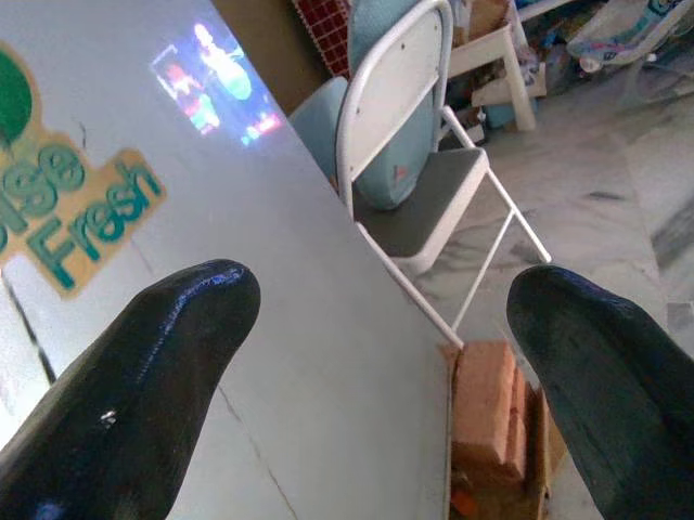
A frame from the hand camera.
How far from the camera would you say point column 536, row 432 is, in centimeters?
Approximately 82.8 cm
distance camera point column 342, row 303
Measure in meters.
Approximately 0.550 m
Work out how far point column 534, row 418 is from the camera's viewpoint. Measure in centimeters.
Approximately 84.8 cm
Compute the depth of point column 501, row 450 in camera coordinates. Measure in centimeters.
Approximately 74.8 cm
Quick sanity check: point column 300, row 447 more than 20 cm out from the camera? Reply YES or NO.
YES
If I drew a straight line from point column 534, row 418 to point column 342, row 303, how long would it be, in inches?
Approximately 21.1 in
